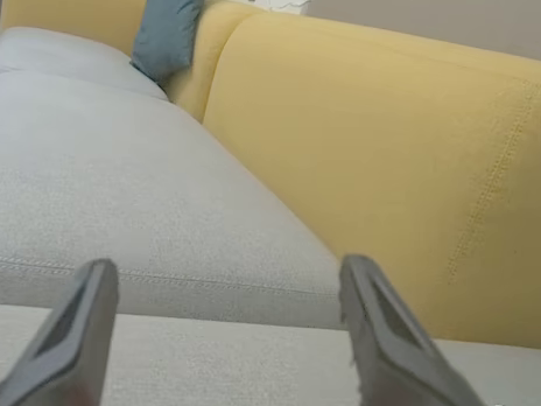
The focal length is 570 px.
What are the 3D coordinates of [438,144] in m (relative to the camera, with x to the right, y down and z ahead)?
(0.221, -0.077, 0.773)

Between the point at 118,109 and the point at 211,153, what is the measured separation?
0.262 metres

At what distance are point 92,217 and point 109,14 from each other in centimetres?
230.4

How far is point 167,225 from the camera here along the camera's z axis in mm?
712

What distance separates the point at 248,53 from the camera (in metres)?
1.459

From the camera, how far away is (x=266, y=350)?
0.470 m

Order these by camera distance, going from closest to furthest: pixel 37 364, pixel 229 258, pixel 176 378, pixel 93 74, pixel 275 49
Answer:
1. pixel 37 364
2. pixel 176 378
3. pixel 229 258
4. pixel 275 49
5. pixel 93 74

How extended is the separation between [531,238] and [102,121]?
0.773m

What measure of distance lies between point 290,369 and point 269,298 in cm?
24.6

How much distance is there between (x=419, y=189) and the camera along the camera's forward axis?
2.594ft

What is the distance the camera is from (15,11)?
8.571 ft

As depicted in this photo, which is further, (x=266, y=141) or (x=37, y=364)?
(x=266, y=141)

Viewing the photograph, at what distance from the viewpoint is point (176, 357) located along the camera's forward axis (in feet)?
1.386

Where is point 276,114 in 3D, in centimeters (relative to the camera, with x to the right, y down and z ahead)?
(1.3, -18.7, 123.0)

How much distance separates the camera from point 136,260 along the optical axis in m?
0.636

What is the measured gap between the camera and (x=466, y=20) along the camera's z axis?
4.092 feet

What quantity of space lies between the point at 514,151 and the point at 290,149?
50.0cm

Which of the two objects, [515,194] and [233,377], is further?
[515,194]

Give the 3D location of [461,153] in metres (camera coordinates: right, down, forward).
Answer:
(0.238, -0.061, 0.738)

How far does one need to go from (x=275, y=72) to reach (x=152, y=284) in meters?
0.769

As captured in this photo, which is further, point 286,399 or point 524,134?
point 524,134

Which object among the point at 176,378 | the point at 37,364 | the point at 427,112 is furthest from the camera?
the point at 427,112

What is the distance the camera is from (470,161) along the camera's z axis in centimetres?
72.6
